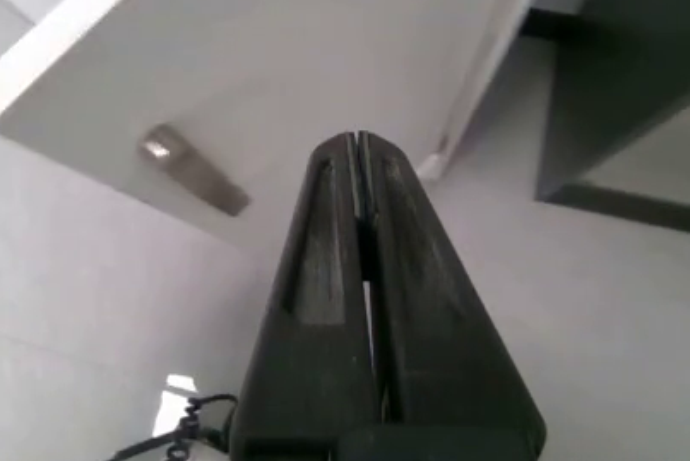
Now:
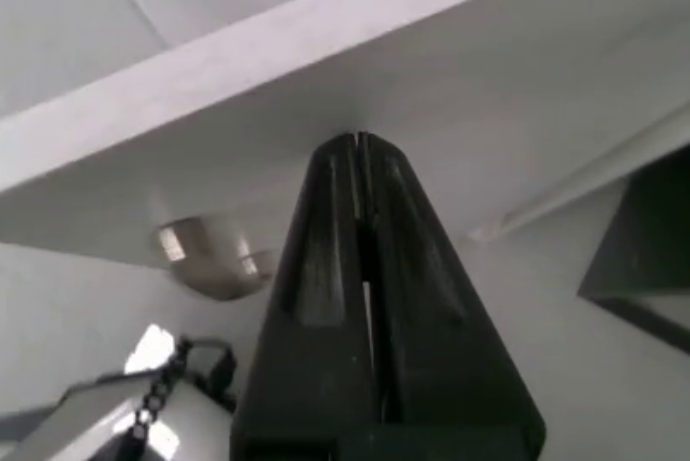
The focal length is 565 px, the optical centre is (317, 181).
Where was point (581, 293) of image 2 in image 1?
[537, 197]
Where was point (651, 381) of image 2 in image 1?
[621, 257]
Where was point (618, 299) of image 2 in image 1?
[565, 186]
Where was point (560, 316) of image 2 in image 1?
[526, 223]
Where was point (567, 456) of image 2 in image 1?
[568, 347]
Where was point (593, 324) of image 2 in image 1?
[556, 222]
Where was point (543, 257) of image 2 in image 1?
[496, 176]
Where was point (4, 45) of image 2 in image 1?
out of view
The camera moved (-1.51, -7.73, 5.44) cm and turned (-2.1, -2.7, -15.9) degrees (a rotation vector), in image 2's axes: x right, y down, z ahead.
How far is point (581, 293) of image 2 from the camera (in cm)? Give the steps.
In image 1: (537, 197)
Lens distortion: small
Corrected for the turn = (537, 197) rotated by (2.1, 2.7, 15.9) degrees = (557, 241)
Parallax in y = 241 − 293 = -52 px
Pixels from centre = 241 − 181 = 60 px
Depth = (focal length × move down − pixels from centre × move ahead) / parallax = (565 × (-7.73) − 60 × 5.44) / (-52) = (-4367.45 − 326.4) / (-52) = -4693.85 / (-52) = 90.3 cm
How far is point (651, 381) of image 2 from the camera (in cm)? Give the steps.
In image 1: (621, 257)
Lens distortion: small
Corrected for the turn = (621, 257) rotated by (2.1, 2.7, 15.9) degrees = (623, 323)
Parallax in y = 323 − 381 = -58 px
Pixels from centre = 323 − 181 = 142 px
Depth = (focal length × move down − pixels from centre × move ahead) / parallax = (565 × (-7.73) − 142 × 5.44) / (-58) = (-4367.45 − 772.48) / (-58) = -5139.93 / (-58) = 88.6 cm
